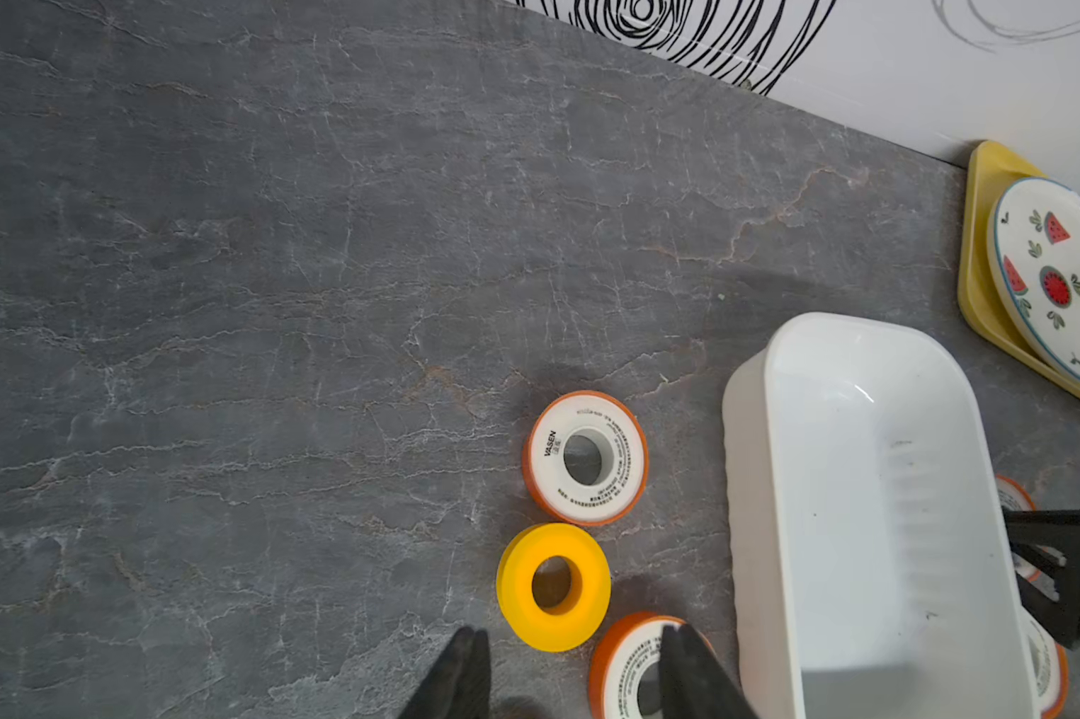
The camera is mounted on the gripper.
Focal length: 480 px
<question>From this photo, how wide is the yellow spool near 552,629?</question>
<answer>0.059 m.</answer>
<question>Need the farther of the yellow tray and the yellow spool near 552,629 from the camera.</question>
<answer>The yellow tray.</answer>
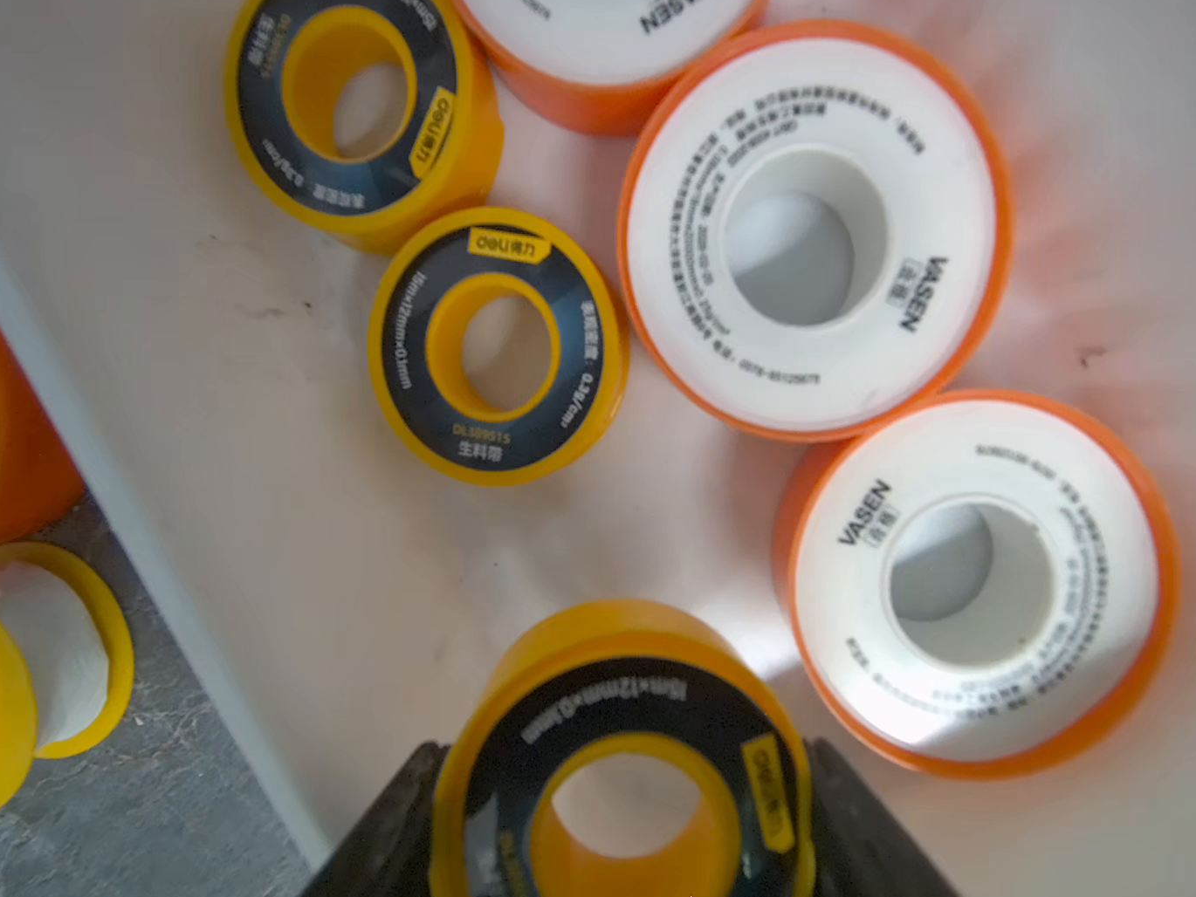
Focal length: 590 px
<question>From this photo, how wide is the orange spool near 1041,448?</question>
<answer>0.072 m.</answer>
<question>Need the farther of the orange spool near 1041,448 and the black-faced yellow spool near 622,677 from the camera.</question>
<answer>The orange spool.</answer>
